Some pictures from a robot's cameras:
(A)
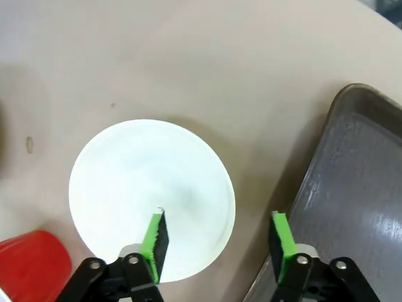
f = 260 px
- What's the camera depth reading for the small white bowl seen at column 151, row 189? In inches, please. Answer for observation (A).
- 8.1 inches
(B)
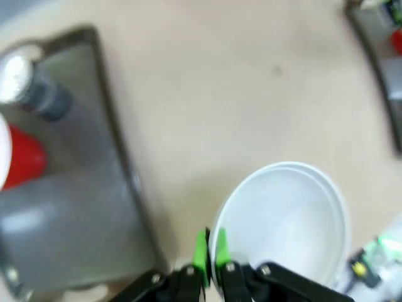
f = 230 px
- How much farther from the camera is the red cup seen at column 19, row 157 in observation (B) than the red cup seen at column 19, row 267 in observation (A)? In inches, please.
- 1.4 inches
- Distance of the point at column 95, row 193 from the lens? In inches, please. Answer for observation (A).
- 6.9 inches
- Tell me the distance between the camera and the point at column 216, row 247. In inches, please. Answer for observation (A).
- 6.4 inches
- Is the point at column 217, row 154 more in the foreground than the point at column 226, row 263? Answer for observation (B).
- no
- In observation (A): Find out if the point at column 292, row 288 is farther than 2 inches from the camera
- yes
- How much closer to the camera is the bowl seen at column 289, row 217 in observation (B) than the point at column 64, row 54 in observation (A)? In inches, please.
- 2.0 inches
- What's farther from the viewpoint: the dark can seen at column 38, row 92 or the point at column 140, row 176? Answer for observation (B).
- the point at column 140, row 176
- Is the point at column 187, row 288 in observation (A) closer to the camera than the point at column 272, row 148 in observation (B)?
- yes
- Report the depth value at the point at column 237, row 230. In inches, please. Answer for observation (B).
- 5.7 inches
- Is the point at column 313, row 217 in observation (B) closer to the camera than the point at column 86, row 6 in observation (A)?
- yes
